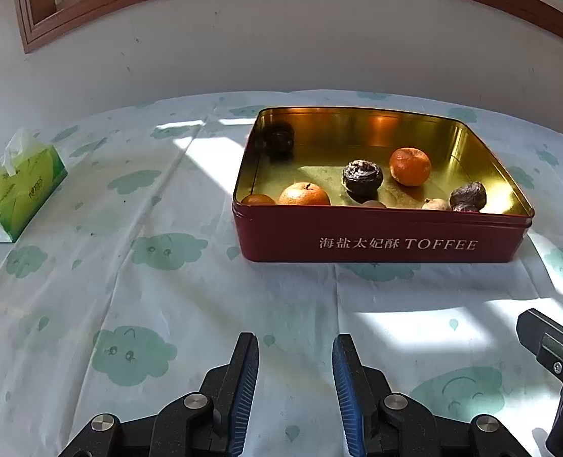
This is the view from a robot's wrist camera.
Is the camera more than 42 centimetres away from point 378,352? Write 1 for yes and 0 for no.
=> 0
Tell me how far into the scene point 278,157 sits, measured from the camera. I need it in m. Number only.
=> 0.337
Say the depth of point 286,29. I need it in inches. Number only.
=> 21.0
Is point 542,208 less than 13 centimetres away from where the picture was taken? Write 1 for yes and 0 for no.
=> 0
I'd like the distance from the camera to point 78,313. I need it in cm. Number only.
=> 20.1
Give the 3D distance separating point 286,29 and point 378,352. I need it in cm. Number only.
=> 60.0
